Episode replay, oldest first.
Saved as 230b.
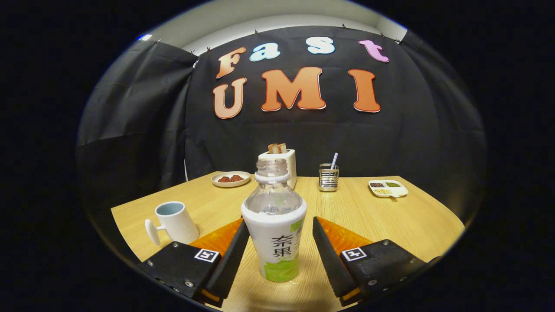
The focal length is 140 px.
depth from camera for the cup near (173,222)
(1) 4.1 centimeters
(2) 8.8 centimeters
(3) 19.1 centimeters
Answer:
(3)
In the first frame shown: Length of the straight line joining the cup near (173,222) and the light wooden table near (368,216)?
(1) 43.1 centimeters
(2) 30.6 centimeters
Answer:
(1)
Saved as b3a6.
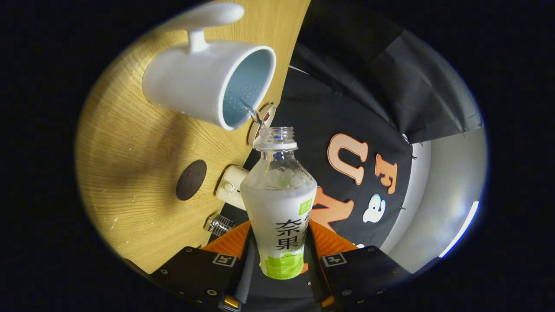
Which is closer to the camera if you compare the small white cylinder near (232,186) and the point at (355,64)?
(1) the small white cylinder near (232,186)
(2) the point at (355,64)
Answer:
(1)
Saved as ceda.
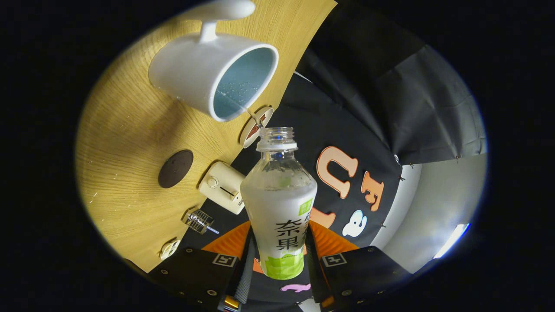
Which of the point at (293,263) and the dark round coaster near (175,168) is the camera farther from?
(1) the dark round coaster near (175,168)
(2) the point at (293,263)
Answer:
(1)
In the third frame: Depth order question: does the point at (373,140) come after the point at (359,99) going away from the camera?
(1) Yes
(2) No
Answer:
(1)
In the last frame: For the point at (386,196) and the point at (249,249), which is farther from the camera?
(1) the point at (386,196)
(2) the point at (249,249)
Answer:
(1)
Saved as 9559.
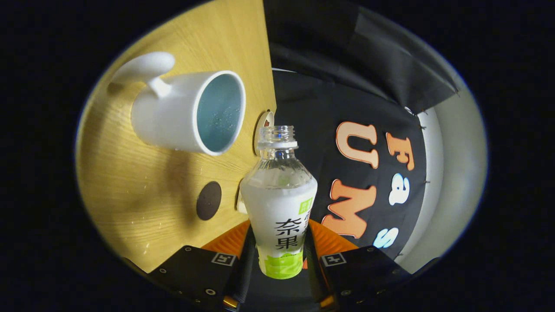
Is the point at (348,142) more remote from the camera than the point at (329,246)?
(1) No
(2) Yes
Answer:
(2)
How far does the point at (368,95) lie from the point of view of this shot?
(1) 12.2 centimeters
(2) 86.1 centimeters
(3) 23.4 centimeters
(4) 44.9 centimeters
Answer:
(2)
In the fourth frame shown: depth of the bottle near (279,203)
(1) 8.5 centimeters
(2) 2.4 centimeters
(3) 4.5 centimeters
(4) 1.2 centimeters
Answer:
(1)
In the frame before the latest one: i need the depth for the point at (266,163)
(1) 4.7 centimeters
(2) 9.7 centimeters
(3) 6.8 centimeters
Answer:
(2)
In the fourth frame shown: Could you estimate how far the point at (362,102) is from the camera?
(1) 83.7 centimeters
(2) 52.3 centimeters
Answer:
(1)
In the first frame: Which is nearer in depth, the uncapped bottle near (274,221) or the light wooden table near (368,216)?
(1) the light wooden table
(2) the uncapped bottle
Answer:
(2)
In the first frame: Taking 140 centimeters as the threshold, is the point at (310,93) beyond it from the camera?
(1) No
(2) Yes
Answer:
(1)
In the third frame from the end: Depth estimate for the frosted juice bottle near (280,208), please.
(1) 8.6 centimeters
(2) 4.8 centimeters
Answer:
(1)
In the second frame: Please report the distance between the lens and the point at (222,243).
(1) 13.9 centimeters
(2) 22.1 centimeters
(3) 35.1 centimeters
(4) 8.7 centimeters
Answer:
(4)
